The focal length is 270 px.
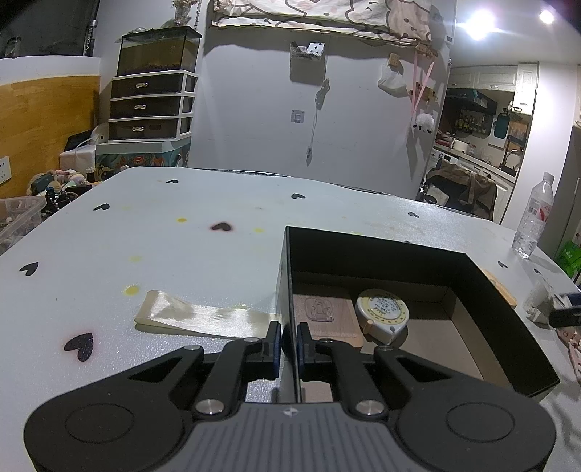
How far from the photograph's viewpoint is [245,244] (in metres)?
0.330

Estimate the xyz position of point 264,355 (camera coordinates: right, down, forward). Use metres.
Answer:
(-0.010, 0.035, 0.100)

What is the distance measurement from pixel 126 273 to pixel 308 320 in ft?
0.621

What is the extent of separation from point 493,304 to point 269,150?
1.130m

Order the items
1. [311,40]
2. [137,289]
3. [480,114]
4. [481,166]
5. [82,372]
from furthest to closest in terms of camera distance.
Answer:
[480,114], [481,166], [311,40], [137,289], [82,372]

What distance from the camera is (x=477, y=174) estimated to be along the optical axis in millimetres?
1090

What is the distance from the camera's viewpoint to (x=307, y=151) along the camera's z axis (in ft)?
3.768

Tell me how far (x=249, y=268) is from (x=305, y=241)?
8.3cm

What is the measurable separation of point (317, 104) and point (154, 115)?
26.92 inches

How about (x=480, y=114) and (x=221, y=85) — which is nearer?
(x=221, y=85)

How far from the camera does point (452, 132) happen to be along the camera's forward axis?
9.106 feet

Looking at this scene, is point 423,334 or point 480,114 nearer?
point 423,334

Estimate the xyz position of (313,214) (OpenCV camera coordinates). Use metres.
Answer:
(0.040, -0.084, 0.444)

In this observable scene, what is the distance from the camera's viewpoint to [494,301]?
0.197m

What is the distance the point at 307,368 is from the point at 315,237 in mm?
149

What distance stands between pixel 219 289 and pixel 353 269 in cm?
12.8

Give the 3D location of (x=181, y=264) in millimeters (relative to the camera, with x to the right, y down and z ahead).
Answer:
(-116, -1, 274)

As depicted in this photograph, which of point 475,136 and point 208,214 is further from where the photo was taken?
point 475,136

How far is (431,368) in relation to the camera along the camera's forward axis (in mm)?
72

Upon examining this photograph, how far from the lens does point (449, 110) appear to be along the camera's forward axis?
2.654 m

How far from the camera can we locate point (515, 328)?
165 millimetres

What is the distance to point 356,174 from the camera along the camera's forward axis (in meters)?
1.201

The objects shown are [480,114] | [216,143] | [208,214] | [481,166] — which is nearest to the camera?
[208,214]
